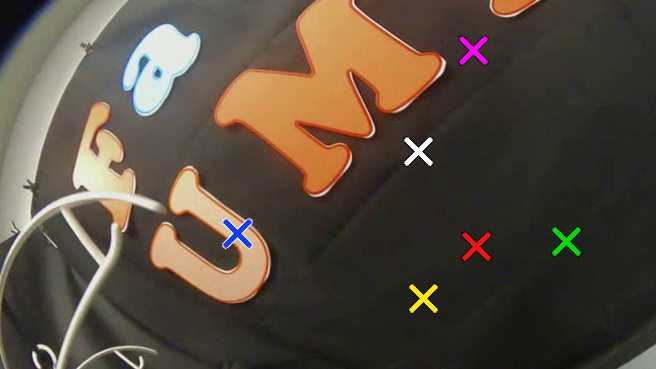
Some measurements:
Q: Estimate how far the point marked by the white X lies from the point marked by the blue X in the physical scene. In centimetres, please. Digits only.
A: 41
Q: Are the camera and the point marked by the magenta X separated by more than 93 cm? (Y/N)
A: N
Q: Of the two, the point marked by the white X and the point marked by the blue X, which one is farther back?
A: point marked by the blue X
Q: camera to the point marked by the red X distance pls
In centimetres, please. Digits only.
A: 61
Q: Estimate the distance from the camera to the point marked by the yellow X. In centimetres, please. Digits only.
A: 65
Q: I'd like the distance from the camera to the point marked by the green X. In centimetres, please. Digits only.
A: 56
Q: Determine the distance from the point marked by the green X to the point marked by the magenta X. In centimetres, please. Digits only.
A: 48
